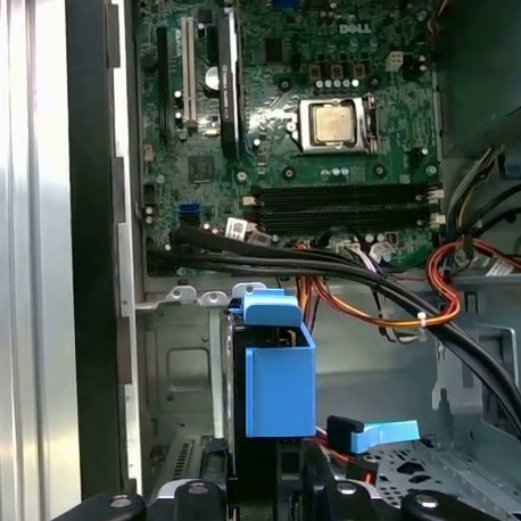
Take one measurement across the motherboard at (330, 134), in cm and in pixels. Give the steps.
Real size ~ 24.2 cm
Edges: (142, 134), (436, 134)
Size in the image = 436 - 142 = 294 px
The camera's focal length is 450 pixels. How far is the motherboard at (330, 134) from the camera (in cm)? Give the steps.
Depth = focal length * real size / size in the image = 450 * 24.2 / 294 = 37.0 cm
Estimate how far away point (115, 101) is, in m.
0.216
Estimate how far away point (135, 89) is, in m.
0.362
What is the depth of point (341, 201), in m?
0.362
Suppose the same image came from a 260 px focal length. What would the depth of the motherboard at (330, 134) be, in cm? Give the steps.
Depth = focal length * real size / size in the image = 260 * 24.2 / 294 = 21.4 cm
